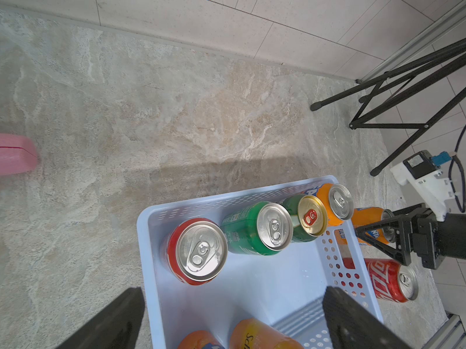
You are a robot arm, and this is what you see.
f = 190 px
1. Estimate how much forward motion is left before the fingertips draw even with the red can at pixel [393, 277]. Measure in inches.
About 6.0 in.
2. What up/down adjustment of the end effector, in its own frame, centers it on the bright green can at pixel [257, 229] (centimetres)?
You'd move 5.8 cm down.
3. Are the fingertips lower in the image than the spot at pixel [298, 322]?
No.
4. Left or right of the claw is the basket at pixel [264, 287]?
Right for the basket at pixel [264, 287].
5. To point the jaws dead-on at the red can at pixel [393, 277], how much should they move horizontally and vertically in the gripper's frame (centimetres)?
You'd move 25.4 cm to the right and 17.8 cm down.
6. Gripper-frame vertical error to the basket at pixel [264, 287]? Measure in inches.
The TCP, moving up or down in the end effector's frame to center on the basket at pixel [264, 287], needs to go 8.1 in down.
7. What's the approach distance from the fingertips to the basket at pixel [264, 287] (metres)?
0.155 m or so.
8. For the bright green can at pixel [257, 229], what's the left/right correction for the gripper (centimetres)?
That's 2.6 cm to the right.
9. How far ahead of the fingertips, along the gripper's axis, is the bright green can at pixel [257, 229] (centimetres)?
The bright green can at pixel [257, 229]: 11.5 cm.
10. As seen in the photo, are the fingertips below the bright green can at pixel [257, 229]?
Yes.
